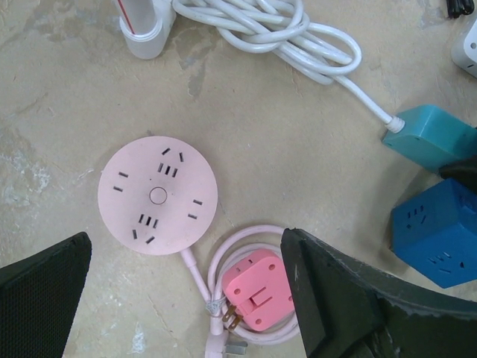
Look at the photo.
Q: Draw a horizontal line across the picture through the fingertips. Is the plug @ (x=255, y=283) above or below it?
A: The plug @ (x=255, y=283) appears below the fingertips in the picture.
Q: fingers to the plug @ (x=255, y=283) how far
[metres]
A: 0.149 metres, roughly.
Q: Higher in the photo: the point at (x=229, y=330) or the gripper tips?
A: In the photo, the gripper tips appear higher than the point at (x=229, y=330).
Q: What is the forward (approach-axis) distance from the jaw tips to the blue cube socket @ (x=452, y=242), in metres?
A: 0.046 metres or so.
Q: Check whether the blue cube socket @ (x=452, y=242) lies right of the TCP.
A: yes
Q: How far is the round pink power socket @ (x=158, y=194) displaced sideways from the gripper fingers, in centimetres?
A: Probably 3.4 centimetres to the left.
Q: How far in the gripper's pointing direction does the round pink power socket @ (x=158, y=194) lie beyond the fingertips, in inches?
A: 3.6 inches more.
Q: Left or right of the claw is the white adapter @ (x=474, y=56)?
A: Right for the white adapter @ (x=474, y=56).
